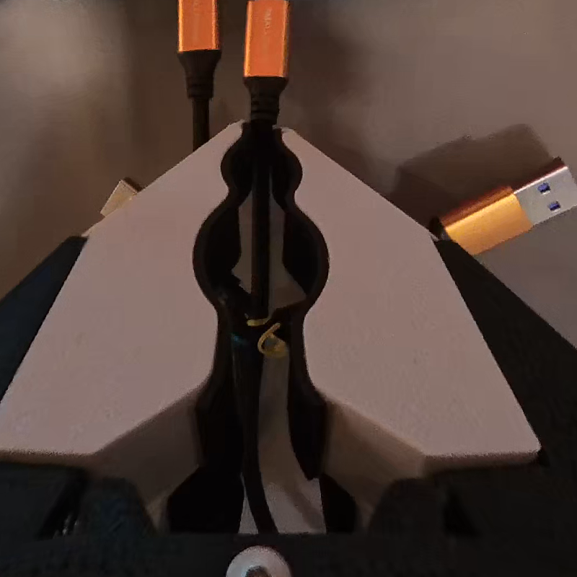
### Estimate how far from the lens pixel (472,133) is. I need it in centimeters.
14.3 centimeters

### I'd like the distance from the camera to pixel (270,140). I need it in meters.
0.131 meters

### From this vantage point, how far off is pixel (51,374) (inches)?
3.0 inches

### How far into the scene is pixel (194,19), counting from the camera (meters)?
0.141 meters

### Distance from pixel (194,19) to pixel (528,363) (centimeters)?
11.6 centimeters

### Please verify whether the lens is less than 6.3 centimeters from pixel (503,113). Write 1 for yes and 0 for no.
0

